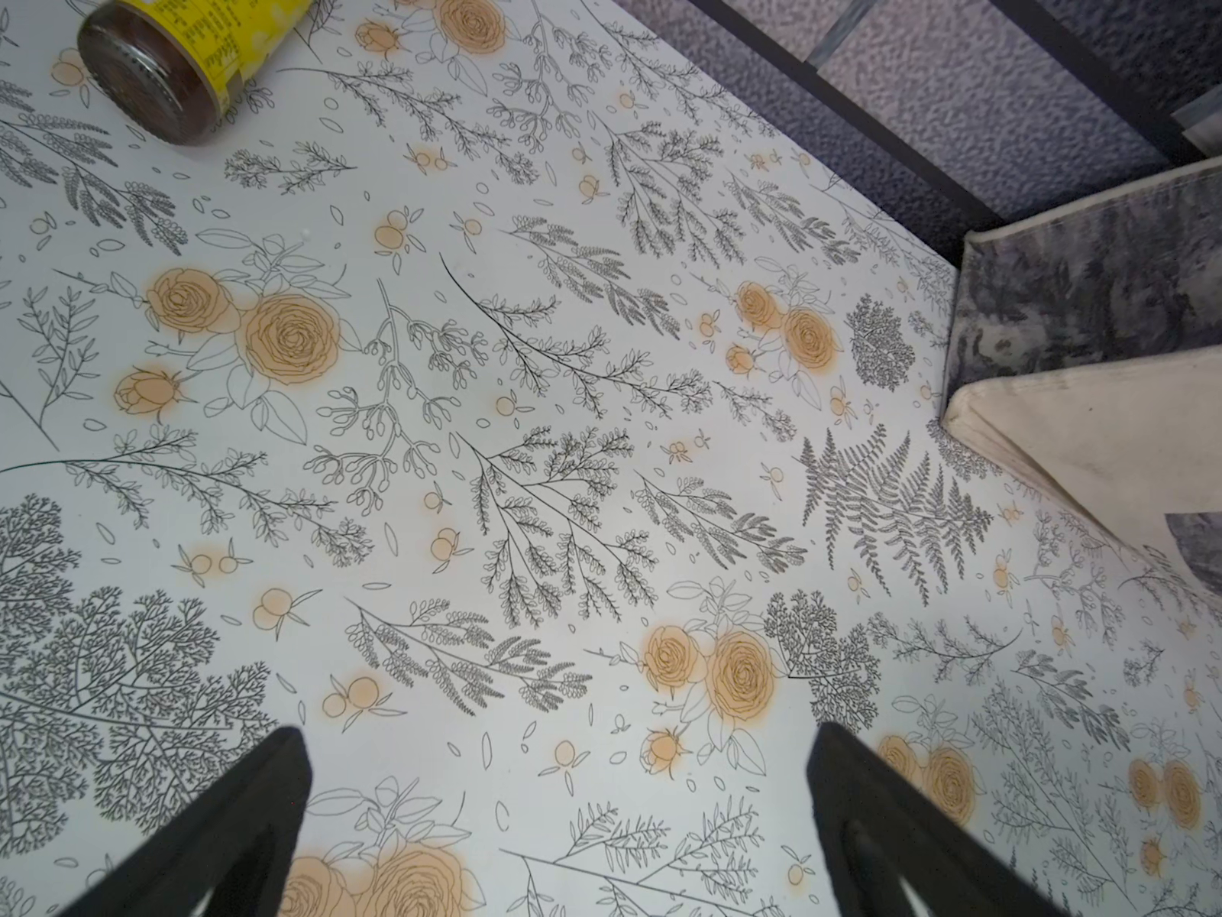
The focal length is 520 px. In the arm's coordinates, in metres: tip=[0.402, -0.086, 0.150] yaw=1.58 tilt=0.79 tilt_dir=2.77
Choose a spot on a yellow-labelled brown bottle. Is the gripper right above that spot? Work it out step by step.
Yellow-labelled brown bottle: pixel (172, 55)
Where the gripper would land: (441, 663)
Gap right in the picture ≈ -0.114 m
Gap up in the picture ≈ 0.208 m
Picture right, in the arm's axes = (cos(yaw), sin(yaw)) = (cos(1.58), sin(1.58)) = (-0.009, 1.000)
Picture up, in the arm's axes = (-sin(yaw), cos(yaw)) = (-1.000, -0.009)
Move = gap right * picture right + gap up * picture up = -0.114 * (-0.009, 1.000) + 0.208 * (-1.000, -0.009) = (-0.207, -0.116) m
Goal = tip + move = (0.402, -0.086) + (-0.207, -0.116) = (0.195, -0.202) m
Distance to move = sqrt((-0.207)^2 + (-0.116)^2) = 0.237 m
Lined up (within 0.02 m)? 0.237 >= 0.02, so no
